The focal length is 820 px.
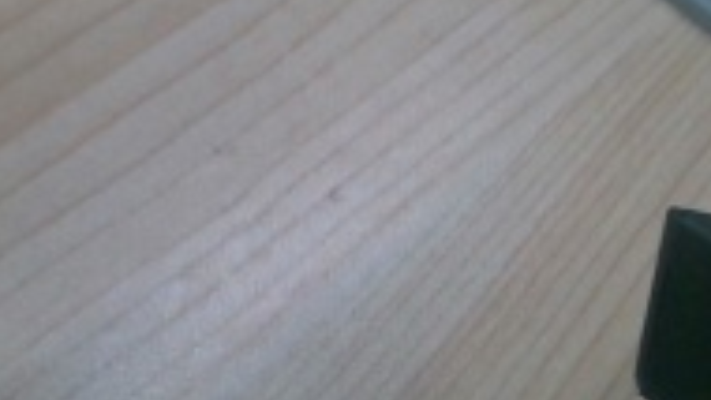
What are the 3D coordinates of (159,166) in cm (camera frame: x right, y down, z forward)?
(-3.4, -0.6, 13.8)

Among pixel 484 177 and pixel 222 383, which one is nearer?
pixel 222 383

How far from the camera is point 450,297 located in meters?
0.138

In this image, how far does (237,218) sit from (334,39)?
0.043 meters

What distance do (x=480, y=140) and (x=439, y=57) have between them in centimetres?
1.9

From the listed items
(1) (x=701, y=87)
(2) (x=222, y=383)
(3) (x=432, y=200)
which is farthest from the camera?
(1) (x=701, y=87)

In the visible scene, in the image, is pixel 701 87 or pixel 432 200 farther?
pixel 701 87

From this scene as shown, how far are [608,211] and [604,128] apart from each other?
0.017m

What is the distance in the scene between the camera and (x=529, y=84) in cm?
16.1

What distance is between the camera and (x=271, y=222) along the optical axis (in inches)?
5.40

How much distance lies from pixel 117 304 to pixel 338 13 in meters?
0.073

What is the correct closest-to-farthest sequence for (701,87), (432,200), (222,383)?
1. (222,383)
2. (432,200)
3. (701,87)

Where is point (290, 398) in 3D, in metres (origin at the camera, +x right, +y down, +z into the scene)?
(-0.010, 0.030, 0.124)

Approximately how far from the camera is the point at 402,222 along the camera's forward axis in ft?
0.467

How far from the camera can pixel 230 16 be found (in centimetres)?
15.5

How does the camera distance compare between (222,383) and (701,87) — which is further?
(701,87)

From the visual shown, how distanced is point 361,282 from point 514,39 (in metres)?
0.061

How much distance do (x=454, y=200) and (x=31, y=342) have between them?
0.075 metres

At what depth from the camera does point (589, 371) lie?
0.137m

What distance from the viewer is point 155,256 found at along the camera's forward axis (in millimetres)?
130

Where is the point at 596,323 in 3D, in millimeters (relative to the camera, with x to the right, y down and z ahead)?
(38, 20, 141)

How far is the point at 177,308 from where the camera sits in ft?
0.417

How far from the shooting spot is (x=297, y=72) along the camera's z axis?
153 mm
